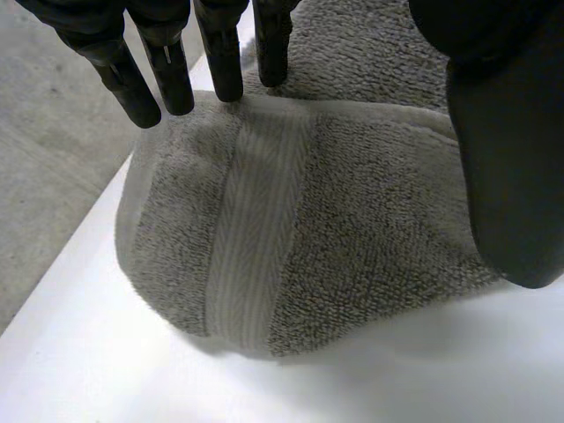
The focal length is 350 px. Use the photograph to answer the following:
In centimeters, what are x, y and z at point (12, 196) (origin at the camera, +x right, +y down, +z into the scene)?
(-40.8, -2.6, 51.7)

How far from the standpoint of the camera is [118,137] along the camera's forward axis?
0.632 metres

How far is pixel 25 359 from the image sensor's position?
1.404ft

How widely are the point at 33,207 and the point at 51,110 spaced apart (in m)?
0.160

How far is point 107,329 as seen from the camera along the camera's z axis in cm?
36.4

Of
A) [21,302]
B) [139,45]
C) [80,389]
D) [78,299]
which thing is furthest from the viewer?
[139,45]

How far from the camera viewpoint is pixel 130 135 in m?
0.647

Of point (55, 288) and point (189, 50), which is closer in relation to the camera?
point (55, 288)

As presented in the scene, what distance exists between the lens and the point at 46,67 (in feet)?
1.812

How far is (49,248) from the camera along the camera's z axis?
21.60 inches

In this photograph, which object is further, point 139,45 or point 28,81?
point 139,45

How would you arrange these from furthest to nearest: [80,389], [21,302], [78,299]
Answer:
[21,302] > [78,299] > [80,389]

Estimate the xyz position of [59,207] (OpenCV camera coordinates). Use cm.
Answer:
(-36.5, -1.1, 56.0)

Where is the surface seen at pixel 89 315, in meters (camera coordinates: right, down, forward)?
(-0.226, 0.119, 0.400)

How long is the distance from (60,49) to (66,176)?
21.0cm

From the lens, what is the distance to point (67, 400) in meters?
0.338

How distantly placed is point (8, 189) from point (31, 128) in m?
0.101

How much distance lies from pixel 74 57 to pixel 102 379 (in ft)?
1.731

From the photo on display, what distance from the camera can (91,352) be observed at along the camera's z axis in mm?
359

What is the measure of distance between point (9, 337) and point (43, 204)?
0.654ft

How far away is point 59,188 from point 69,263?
13.2 centimetres

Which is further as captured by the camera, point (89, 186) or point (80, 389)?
point (89, 186)

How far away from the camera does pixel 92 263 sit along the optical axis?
47.1cm
